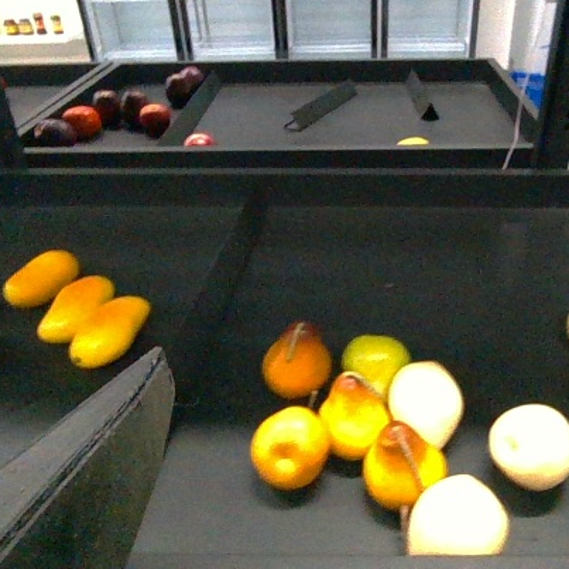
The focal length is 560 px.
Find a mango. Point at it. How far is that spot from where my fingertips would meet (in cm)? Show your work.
Where the fingertips would meet: pixel (387, 363), depth ≈ 10.0 cm
Mango: pixel (84, 294), depth ≈ 77.6 cm
Forward = object depth - fingertip depth = 77.6 - 10.0 = 67.6 cm
Right of the fingertips ≈ -36.8 cm
Down from the fingertips ≈ 5.7 cm
Total distance = √(forward² + right² + down²) = √(67.6² + (-36.8)² + 5.7²) = 77.2 cm
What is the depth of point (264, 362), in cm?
66.3
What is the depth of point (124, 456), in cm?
8.2
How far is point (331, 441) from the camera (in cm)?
57.2
